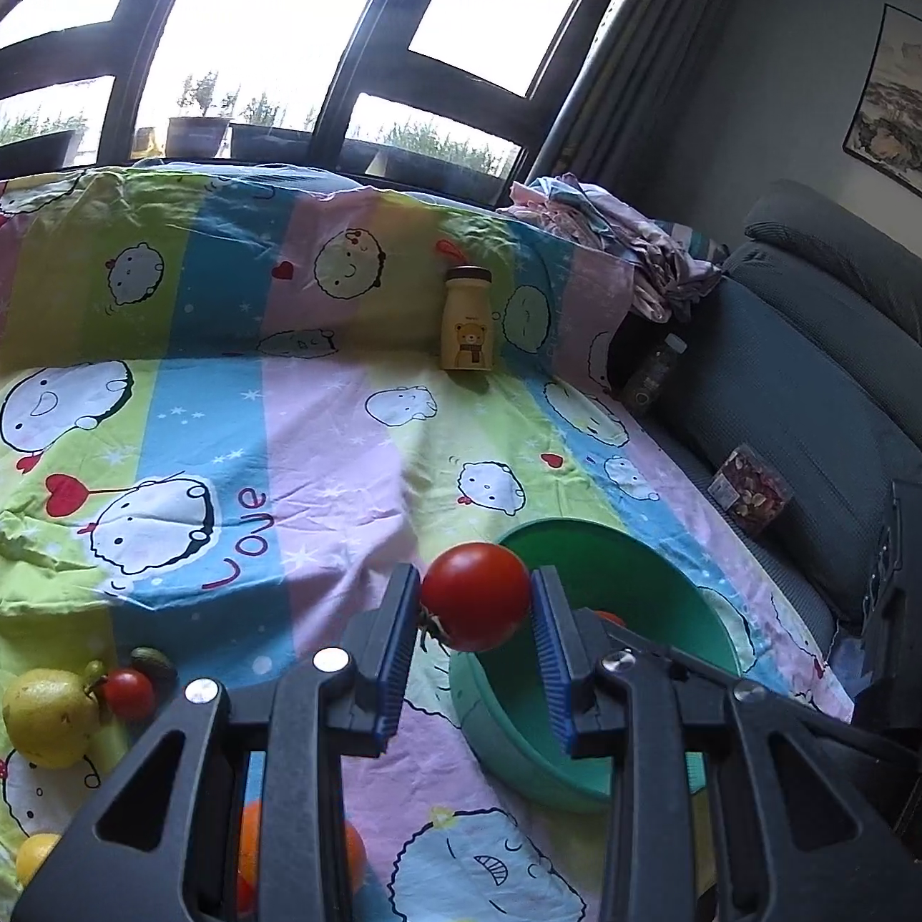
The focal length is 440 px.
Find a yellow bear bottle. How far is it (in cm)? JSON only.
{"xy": [467, 327], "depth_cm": 52.8}
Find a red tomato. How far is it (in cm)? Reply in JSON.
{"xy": [476, 596], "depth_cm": 11.2}
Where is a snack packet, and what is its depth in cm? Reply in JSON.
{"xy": [749, 488], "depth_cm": 57.9}
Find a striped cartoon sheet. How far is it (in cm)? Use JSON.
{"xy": [308, 458], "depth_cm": 35.3}
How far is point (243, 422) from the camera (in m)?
0.352
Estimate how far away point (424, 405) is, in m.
0.452
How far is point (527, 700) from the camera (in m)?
0.260
